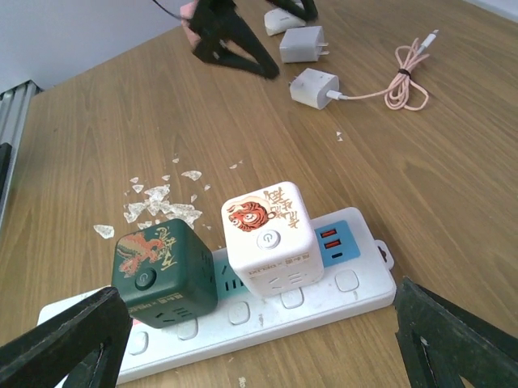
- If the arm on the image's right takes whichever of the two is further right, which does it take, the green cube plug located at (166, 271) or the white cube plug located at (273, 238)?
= the white cube plug
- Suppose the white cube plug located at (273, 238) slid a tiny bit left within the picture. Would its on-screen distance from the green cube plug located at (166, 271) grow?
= no
